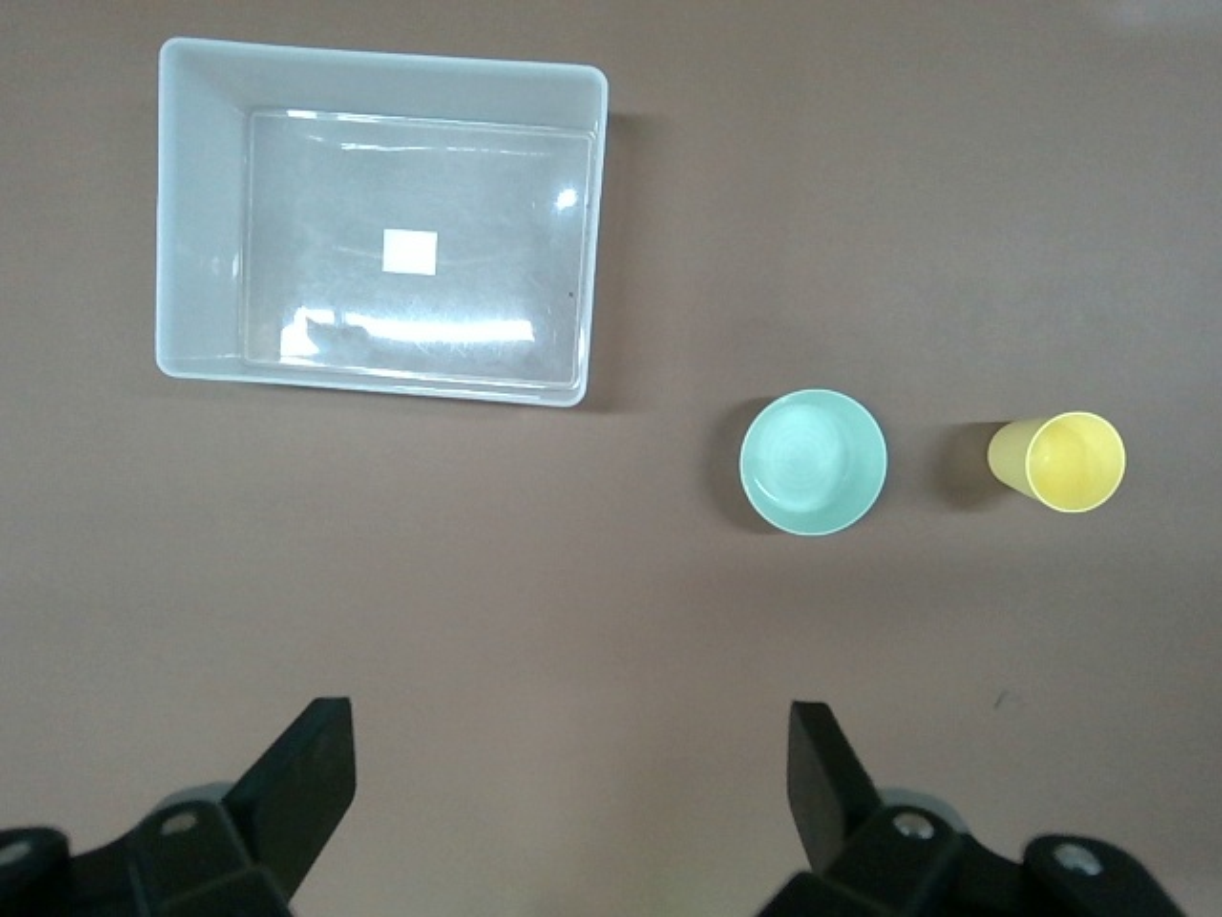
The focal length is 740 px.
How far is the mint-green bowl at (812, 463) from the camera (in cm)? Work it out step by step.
Actual size ≈ 12.1 cm
Edge pixels: (739, 462), (886, 462)
Size in the image = 886 − 739 = 147 px
Distance = focal length × actual size / size in the image = 740 × 12.1 / 147 = 60.9 cm
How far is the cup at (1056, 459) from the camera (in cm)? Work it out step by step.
Actual size ≈ 7.5 cm
Edge pixels: (1056, 415), (1056, 509)
Size in the image = 509 − 415 = 94 px
Distance = focal length × actual size / size in the image = 740 × 7.5 / 94 = 59.0 cm
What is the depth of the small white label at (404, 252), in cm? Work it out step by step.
Actual size ≈ 4.4 cm
Edge pixels: (384, 252), (436, 252)
Size in the image = 436 − 384 = 52 px
Distance = focal length × actual size / size in the image = 740 × 4.4 / 52 = 62.6 cm
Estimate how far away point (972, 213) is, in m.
0.620
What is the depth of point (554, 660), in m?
0.663
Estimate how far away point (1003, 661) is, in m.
0.660
